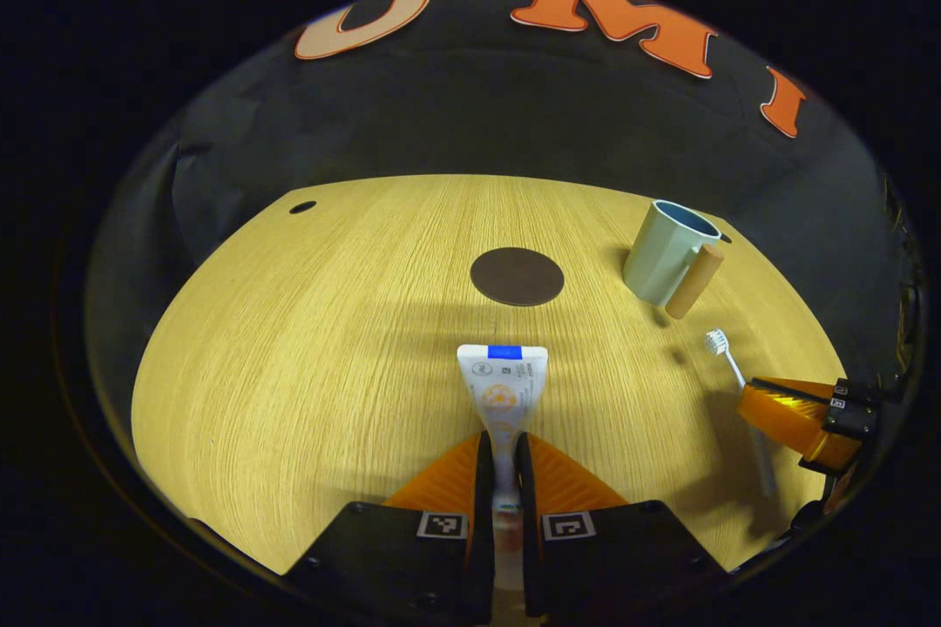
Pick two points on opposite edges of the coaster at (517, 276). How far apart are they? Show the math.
True size ≈ 9.1 cm
Edges: (470, 277), (564, 277)
Size in the image = 564 - 470 = 94 px
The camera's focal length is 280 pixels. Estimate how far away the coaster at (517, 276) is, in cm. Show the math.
Depth = focal length · true size / size in the image = 280 · 9.1 / 94 = 27.1 cm
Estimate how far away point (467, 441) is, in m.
0.13
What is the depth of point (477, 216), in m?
0.35
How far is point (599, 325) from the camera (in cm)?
23.1
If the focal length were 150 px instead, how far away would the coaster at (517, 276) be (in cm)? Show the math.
Depth = focal length · true size / size in the image = 150 · 9.1 / 94 = 14.5 cm
